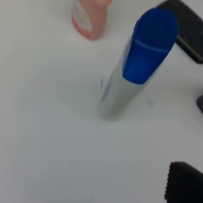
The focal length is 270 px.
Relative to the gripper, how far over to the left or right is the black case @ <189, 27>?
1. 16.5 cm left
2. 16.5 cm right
2. 16.5 cm right

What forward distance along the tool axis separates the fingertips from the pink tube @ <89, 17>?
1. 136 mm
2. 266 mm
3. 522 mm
2. 266 mm

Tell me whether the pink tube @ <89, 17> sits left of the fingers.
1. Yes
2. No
2. No

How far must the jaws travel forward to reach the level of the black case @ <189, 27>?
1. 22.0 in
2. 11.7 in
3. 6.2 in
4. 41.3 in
2. 11.7 in

